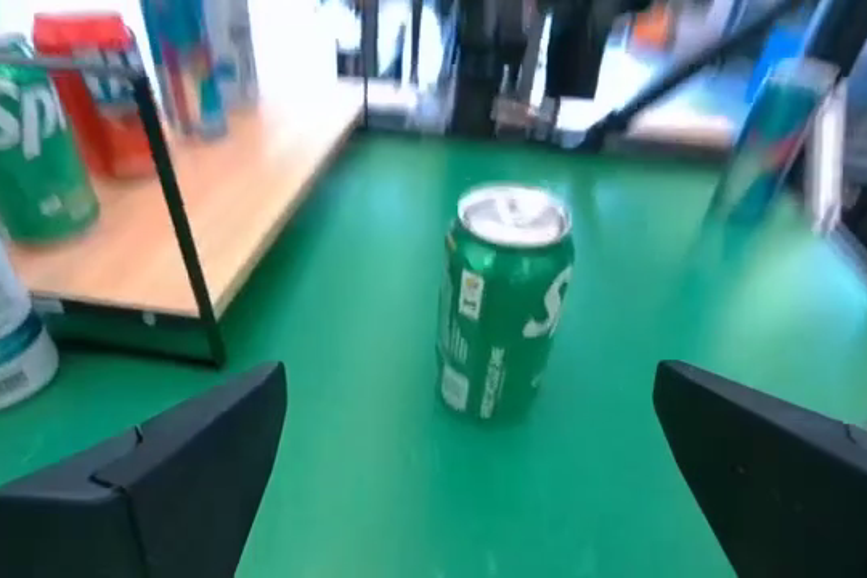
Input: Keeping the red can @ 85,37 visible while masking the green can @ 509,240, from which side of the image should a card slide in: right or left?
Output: Right
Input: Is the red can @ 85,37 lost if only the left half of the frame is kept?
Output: No
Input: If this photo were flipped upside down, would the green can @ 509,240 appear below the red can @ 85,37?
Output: No
